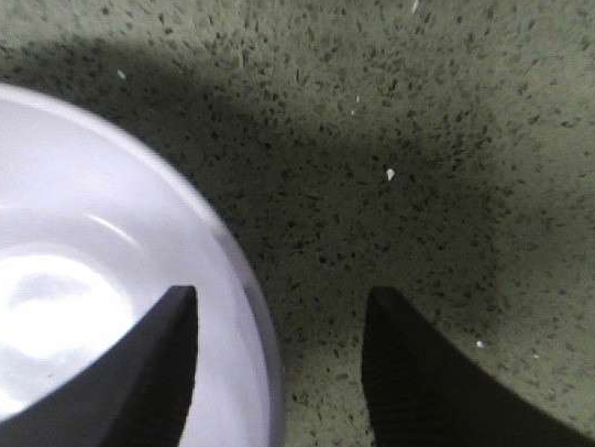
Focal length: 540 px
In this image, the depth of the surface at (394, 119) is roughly 17 centimetres.
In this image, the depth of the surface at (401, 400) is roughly 9 centimetres.
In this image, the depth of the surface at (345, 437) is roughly 18 centimetres.
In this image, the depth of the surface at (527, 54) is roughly 17 centimetres.
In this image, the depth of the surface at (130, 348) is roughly 9 centimetres.
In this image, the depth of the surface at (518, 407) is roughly 8 centimetres.
